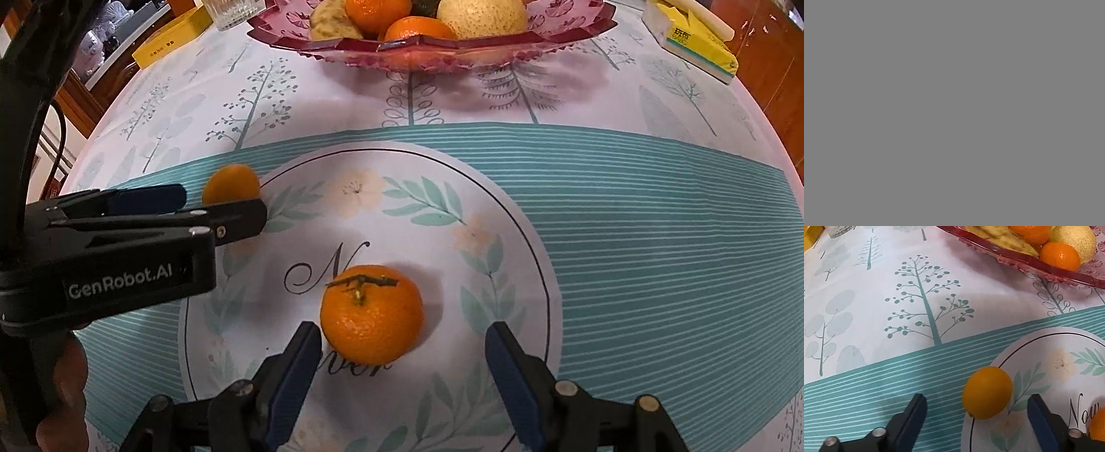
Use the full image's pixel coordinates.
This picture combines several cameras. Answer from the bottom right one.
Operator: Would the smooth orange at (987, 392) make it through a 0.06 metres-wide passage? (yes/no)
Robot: Yes.
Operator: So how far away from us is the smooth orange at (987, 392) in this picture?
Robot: Approx. 0.108 metres.
